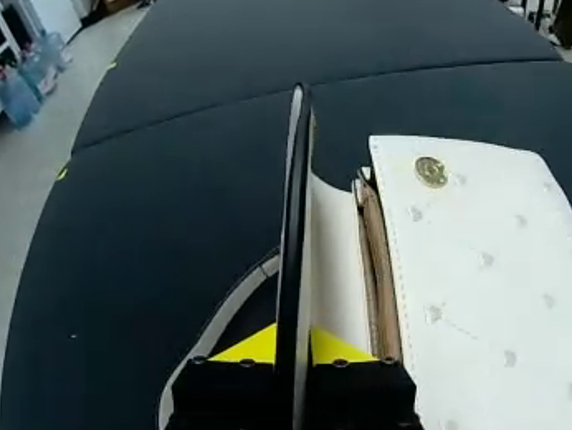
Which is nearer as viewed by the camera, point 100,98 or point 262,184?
point 262,184

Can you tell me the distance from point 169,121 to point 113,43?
3512 mm

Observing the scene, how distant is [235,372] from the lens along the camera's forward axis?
0.285 ft

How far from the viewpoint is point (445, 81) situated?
1.101 ft

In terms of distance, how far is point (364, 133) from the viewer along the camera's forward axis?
308mm

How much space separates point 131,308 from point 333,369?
0.676ft

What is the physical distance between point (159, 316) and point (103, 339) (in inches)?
2.09

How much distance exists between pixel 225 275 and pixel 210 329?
0.142 feet

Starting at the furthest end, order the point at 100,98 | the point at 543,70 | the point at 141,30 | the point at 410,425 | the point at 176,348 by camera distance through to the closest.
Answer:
the point at 141,30, the point at 100,98, the point at 543,70, the point at 176,348, the point at 410,425

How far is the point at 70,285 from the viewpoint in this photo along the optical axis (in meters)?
0.266

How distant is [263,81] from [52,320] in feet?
1.110

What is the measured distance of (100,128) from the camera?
1.337 feet

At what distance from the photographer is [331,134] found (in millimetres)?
313

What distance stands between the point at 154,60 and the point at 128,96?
0.337 feet

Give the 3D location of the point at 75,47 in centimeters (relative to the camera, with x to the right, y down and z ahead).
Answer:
(-259.0, -202.3, 335.1)

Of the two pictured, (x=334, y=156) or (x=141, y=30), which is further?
(x=141, y=30)

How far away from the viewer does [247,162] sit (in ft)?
1.022

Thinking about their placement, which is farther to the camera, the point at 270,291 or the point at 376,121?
the point at 376,121

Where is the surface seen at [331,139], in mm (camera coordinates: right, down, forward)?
(41, -68, 310)

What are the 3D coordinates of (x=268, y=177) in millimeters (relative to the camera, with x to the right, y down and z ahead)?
(-15, -32, 296)

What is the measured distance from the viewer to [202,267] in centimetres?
25.6

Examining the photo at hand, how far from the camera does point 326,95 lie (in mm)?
352

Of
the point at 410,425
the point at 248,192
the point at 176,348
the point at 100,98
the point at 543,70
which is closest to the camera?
the point at 410,425
